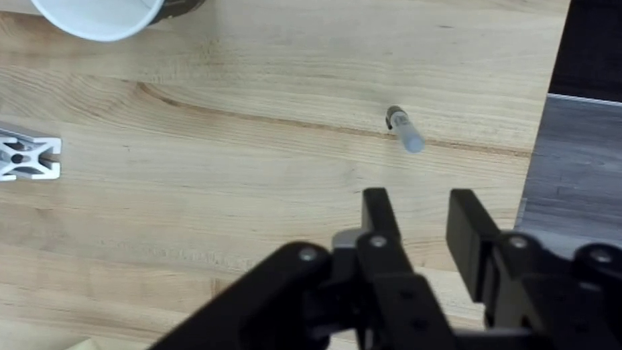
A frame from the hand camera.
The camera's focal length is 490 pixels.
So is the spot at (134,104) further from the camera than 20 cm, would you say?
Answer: Yes
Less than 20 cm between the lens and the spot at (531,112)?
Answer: No
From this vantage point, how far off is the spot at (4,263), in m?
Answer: 0.487 m
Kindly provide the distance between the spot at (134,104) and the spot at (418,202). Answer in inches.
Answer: 9.8 in
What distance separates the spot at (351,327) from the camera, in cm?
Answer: 12.6 cm
